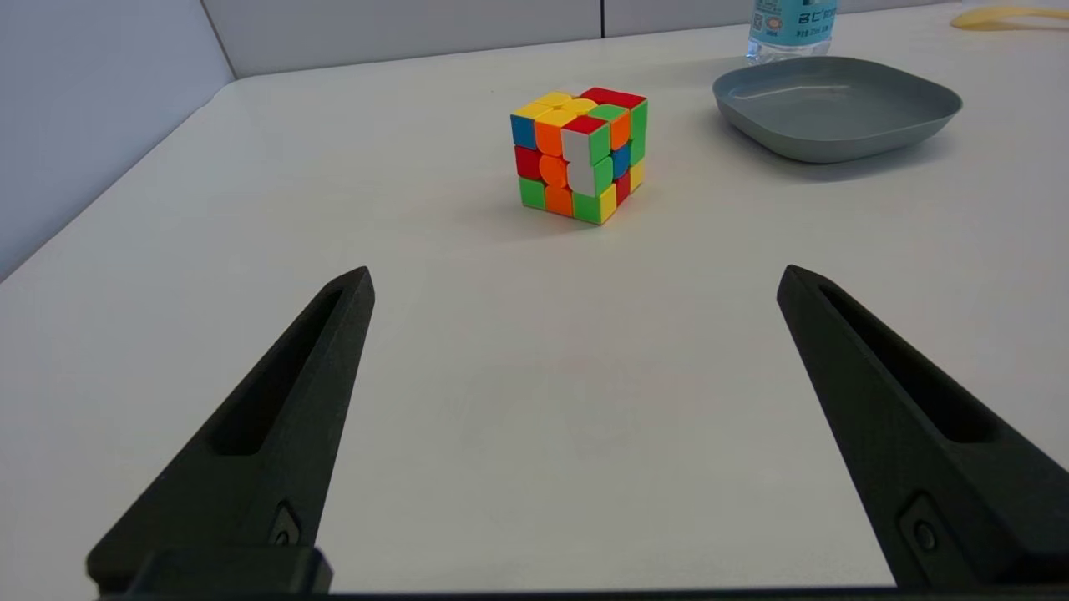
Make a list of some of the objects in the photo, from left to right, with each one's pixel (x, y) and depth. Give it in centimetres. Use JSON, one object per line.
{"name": "colorful puzzle cube", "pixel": [580, 157], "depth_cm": 28.6}
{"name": "gray plastic plate", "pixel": [814, 109], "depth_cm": 39.6}

